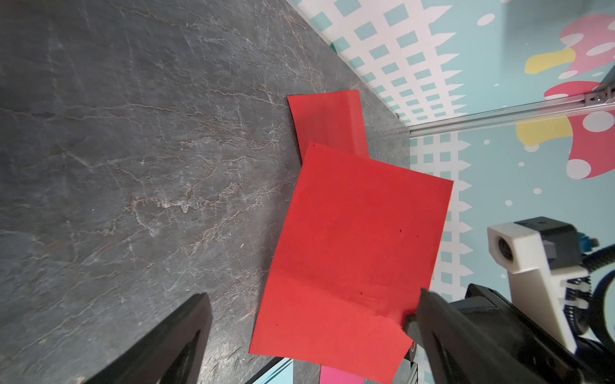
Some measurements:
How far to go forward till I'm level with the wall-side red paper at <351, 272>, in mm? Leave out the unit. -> 89
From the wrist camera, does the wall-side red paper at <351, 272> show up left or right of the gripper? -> right
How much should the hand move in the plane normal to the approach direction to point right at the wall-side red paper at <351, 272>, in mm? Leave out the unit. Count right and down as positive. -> (40, 76)
